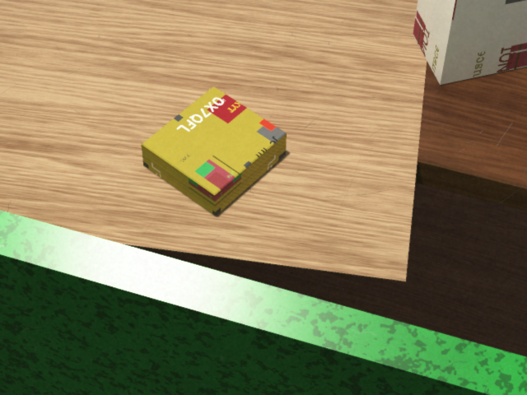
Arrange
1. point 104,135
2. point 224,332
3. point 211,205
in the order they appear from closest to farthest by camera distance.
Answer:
1. point 224,332
2. point 211,205
3. point 104,135

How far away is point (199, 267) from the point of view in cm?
45.4

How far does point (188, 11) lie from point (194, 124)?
0.16 m

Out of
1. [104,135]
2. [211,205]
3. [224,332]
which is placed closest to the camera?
[224,332]

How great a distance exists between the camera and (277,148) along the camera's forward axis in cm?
87.8

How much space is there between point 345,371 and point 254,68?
543mm

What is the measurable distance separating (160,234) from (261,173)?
9.2 centimetres

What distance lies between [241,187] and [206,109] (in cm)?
7.0

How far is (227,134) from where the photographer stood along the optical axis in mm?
873

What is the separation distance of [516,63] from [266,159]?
0.23 metres

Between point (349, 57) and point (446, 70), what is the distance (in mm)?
83

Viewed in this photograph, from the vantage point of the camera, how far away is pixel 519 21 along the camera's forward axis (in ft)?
2.99

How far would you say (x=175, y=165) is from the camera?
85.3 cm

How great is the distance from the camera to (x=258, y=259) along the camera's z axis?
0.83 m

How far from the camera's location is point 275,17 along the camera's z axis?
99.2 centimetres

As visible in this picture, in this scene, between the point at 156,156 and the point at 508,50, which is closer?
the point at 156,156

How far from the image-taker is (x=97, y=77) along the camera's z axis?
945 mm

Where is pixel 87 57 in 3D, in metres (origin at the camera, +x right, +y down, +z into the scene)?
(-0.145, -0.116, 0.960)

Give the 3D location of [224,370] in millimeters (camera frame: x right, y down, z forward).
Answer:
(-16, 70, 470)

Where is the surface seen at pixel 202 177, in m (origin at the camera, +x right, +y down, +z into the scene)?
(-0.045, -0.015, 0.846)

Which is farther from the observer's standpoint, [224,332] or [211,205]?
[211,205]

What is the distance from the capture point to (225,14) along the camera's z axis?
99.4 cm

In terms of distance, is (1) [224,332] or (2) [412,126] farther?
(2) [412,126]
